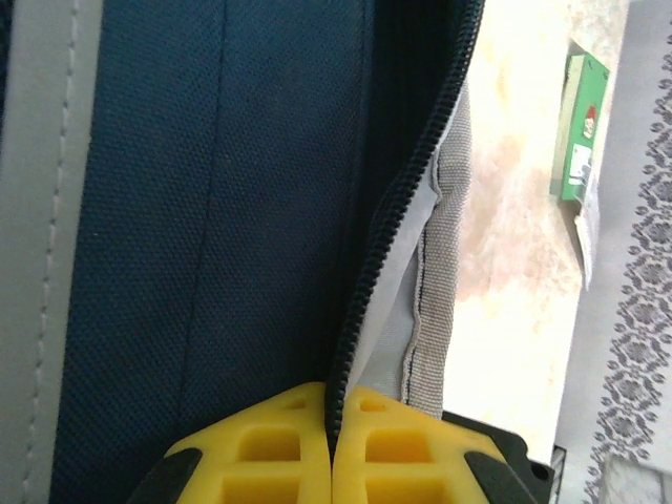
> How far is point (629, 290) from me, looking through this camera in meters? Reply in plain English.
The camera is separated from point (629, 290) by 0.61 m.
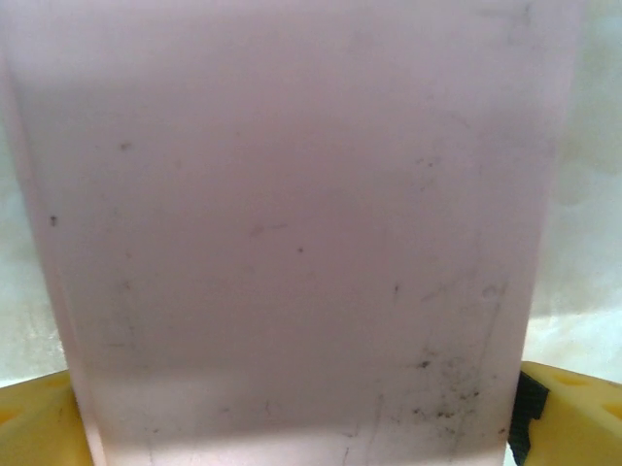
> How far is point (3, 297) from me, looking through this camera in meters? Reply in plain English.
The camera is separated from point (3, 297) by 0.09 m.
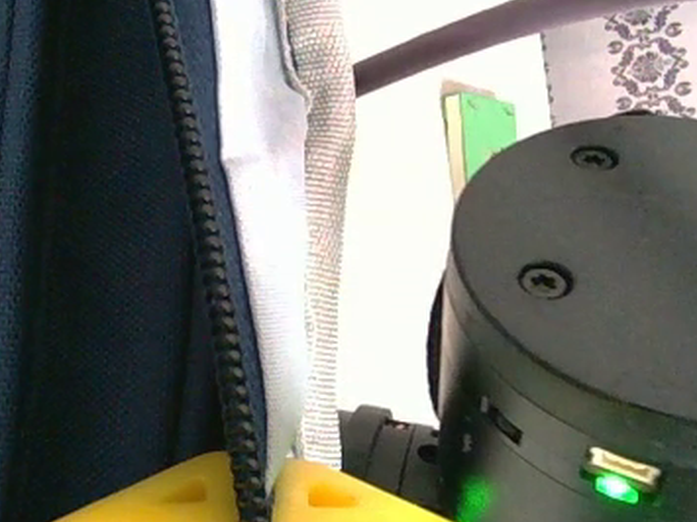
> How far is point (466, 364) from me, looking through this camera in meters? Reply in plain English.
The camera is separated from point (466, 364) by 0.10 m.
